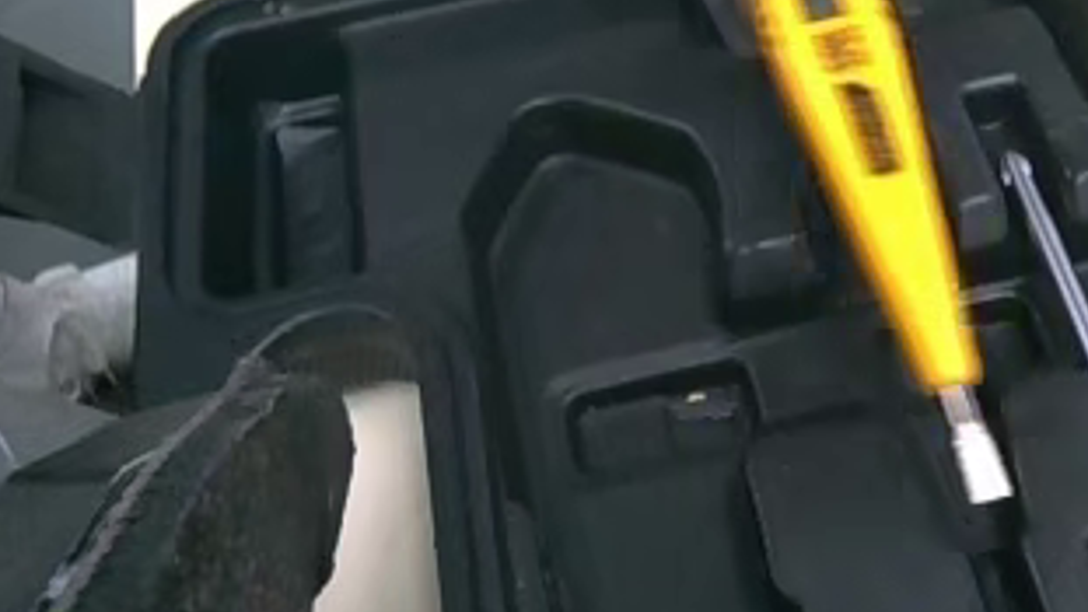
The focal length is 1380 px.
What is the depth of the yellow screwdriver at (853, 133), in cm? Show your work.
Actual size ≈ 1.6 cm
Edges: (810, 151), (918, 108)
Size in the image = √((918 − 810)² + (151 − 108)²) = 116 px
Depth = focal length × actual size ÷ size in the image = 1380 × 1.6 ÷ 116 = 19.0 cm
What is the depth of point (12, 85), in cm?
20.9
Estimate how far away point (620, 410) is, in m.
0.21
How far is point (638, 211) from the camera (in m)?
0.23
